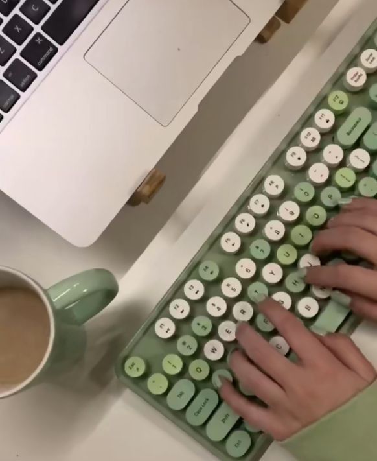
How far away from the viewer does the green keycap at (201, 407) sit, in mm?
672
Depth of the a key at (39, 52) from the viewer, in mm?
648
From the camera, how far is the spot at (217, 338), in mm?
682
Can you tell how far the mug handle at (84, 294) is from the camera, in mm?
649
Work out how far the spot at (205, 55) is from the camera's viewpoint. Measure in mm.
677
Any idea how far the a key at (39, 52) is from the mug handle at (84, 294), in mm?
171
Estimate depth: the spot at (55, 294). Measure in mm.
645
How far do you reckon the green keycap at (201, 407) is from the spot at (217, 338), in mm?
51
